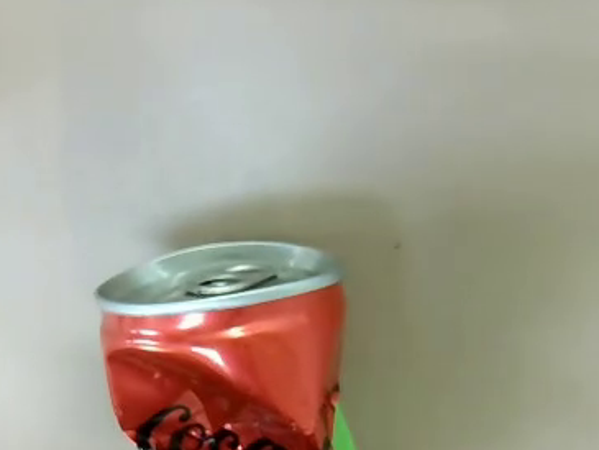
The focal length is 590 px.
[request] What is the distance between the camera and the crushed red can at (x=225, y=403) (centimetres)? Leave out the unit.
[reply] 11.1
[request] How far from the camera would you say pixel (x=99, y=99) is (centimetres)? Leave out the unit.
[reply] 14.0
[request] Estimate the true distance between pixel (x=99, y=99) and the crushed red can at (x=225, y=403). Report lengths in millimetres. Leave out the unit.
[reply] 80
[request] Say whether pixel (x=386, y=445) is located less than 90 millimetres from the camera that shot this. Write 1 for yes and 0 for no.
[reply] 0
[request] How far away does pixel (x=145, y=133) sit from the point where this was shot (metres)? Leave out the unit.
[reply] 0.141
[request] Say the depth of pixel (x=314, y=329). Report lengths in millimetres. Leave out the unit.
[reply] 114
